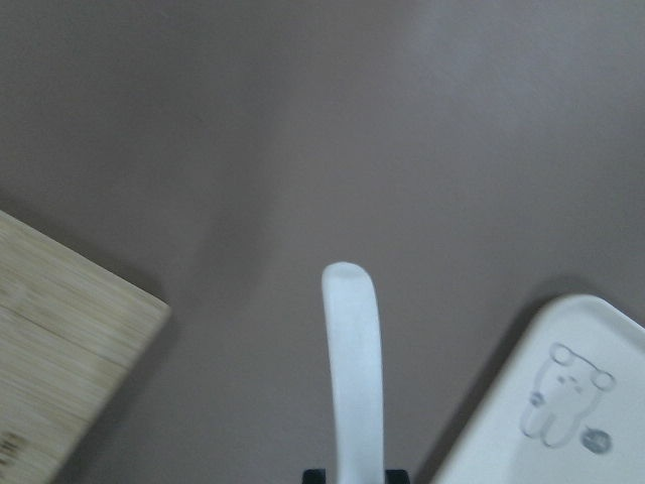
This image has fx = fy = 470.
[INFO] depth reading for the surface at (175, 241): 246 mm.
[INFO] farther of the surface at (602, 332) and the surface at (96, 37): The surface at (602, 332).
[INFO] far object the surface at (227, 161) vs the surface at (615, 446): The surface at (615, 446).
